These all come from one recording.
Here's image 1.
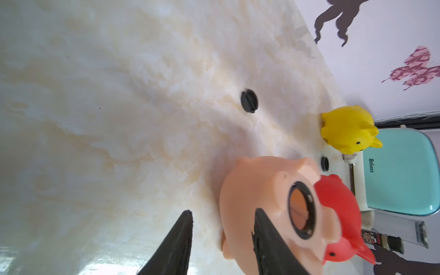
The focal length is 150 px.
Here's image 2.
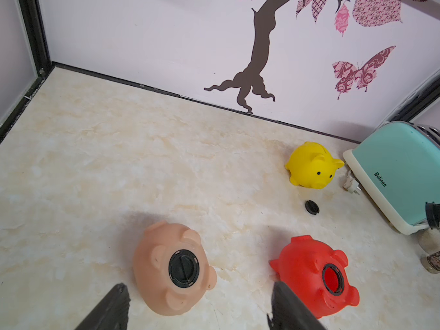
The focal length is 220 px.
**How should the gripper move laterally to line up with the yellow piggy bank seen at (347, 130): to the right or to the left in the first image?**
right

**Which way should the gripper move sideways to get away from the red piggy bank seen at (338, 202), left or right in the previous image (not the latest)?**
left

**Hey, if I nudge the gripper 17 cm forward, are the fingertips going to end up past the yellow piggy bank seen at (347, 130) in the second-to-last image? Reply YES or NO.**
NO

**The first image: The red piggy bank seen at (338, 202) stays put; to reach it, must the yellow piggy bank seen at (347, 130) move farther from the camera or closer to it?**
closer

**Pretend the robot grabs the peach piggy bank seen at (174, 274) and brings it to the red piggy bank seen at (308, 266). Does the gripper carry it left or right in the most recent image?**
right

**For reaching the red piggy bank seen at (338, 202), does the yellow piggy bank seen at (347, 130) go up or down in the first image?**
down

